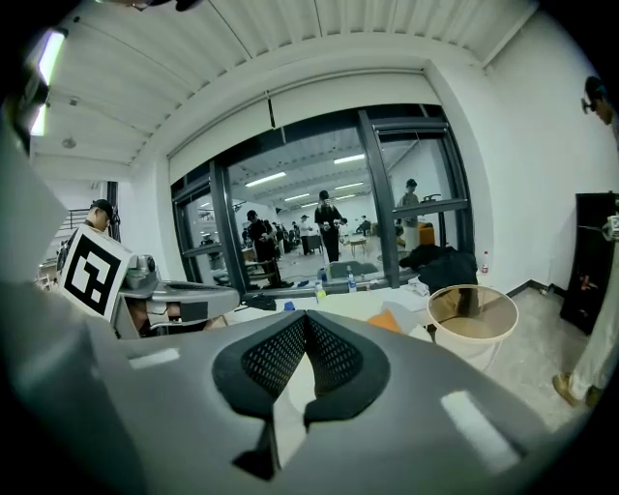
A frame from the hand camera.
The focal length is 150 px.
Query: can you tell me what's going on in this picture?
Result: a gripper's dark jaws point toward a cluttered white table by a big dark-framed window, with people standing around a bright white room.
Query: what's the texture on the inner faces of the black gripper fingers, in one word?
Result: perforated
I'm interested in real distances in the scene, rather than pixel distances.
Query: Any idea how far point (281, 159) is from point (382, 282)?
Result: around 345 cm
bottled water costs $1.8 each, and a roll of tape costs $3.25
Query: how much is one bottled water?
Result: $1.8 each
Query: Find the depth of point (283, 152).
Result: around 304 cm
